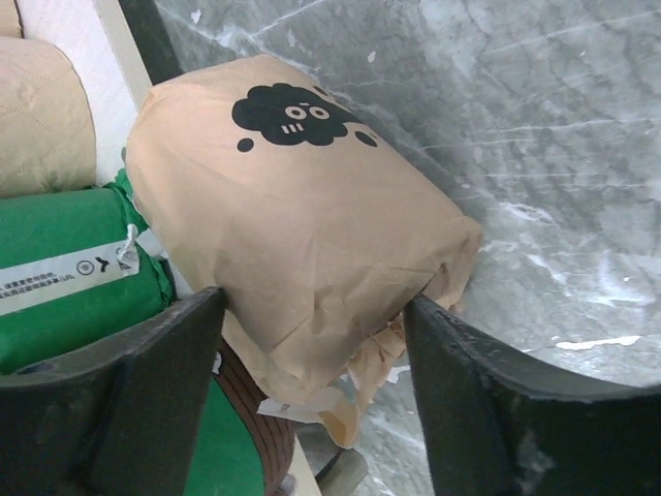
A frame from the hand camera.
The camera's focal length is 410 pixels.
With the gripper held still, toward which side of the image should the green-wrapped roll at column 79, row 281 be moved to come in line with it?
Right.
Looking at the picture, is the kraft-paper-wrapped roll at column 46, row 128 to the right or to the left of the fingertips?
Left.
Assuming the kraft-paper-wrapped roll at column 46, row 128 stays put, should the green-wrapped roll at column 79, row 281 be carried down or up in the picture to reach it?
Up.
